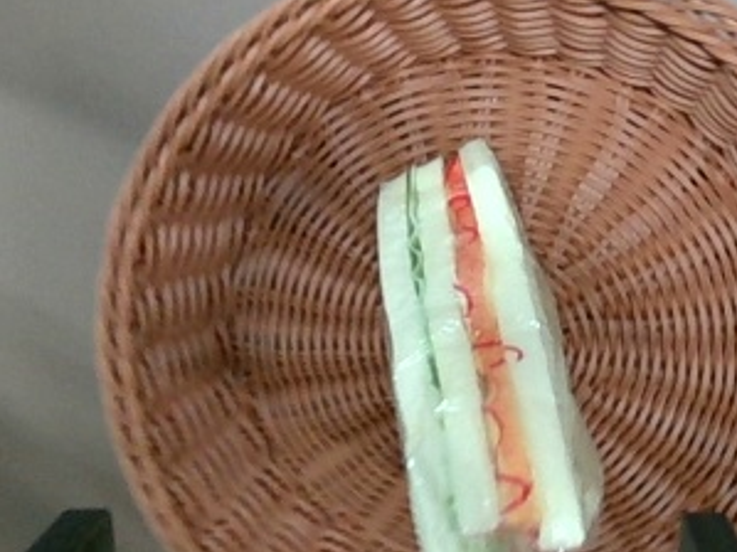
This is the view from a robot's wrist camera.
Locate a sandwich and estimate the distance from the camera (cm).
(476, 373), 29.9cm

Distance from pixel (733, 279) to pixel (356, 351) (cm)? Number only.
15.0

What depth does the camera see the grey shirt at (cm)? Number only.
Can't see any grey shirt

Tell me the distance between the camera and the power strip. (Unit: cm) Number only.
Not in this picture

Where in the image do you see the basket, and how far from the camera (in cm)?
(691, 331), 35.8cm

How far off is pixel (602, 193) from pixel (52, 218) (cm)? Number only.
23.2

